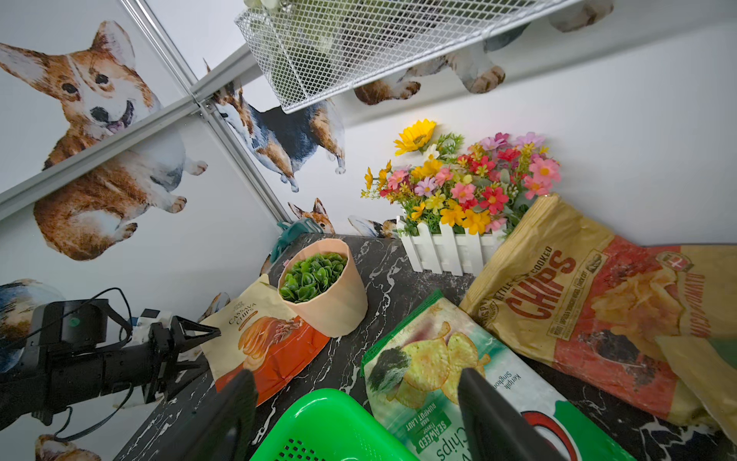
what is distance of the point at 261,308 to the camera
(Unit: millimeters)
roughly 591 millimeters
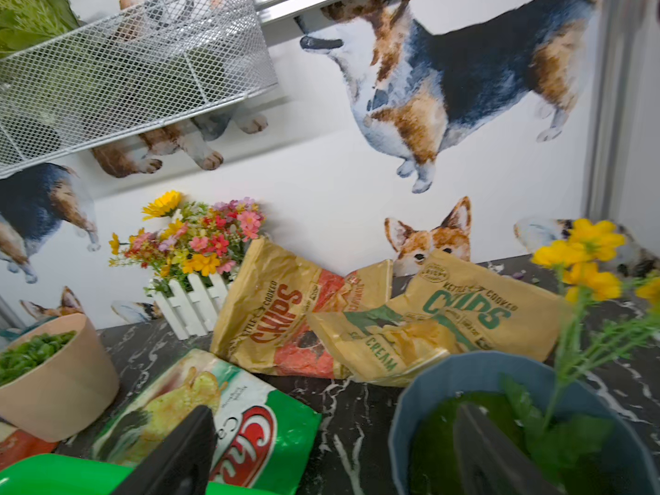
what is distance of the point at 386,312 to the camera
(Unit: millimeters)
roughly 439 millimeters
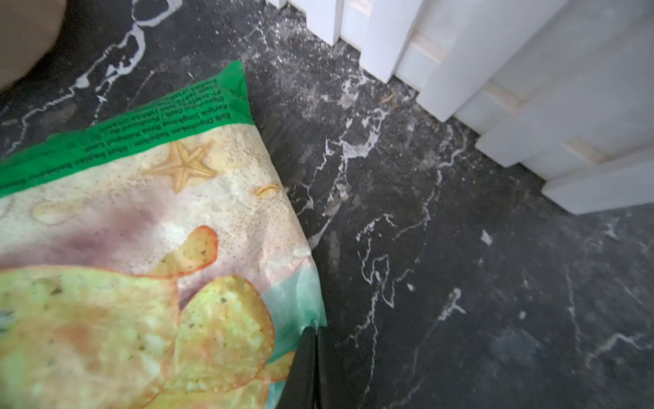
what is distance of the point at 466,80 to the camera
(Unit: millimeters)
roughly 97 millimeters
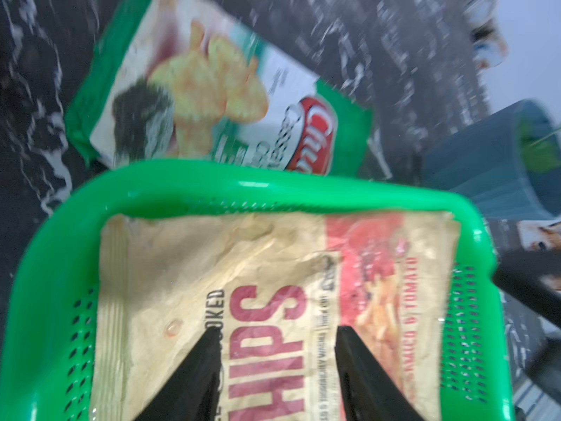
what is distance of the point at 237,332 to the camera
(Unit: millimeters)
roughly 159 millimeters
